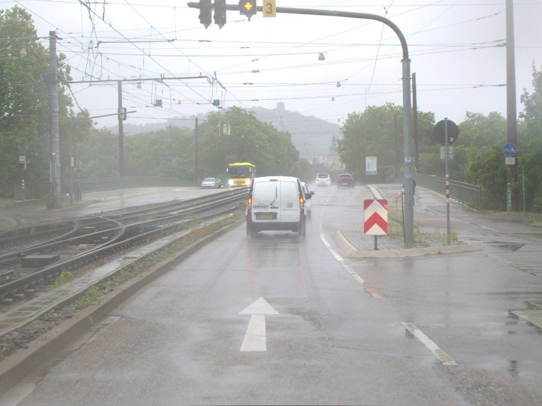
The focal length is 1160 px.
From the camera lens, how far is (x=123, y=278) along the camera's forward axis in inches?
663

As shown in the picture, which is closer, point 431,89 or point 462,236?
point 431,89

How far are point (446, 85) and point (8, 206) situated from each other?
57.3 m

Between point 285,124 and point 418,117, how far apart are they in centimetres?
306

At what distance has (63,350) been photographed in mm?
10101

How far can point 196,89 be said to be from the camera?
87.4 feet

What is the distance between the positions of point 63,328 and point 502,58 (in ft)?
49.9

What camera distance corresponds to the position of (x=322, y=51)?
24572 mm

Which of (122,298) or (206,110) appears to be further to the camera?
(206,110)

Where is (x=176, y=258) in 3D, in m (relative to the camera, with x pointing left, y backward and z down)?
(1.78, -21.88, 1.05)

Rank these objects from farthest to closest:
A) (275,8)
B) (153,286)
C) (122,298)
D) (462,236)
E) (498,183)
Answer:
(498,183) → (462,236) → (275,8) → (153,286) → (122,298)

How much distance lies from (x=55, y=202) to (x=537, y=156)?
32.1m

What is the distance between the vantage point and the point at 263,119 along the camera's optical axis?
24809 mm

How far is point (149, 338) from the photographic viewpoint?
11.6 meters

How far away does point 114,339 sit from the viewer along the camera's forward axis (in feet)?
37.9

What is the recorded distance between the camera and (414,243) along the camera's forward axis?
2460 cm

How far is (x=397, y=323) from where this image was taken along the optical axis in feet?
80.8

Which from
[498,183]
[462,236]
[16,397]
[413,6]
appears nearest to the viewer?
[16,397]

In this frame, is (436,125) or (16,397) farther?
(436,125)

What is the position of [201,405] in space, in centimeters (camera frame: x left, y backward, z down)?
(49, -819, 142)

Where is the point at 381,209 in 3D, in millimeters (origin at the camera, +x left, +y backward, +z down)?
(-2370, -24749, 130)

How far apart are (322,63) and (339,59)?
37cm

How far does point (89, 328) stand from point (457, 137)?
17.1 metres
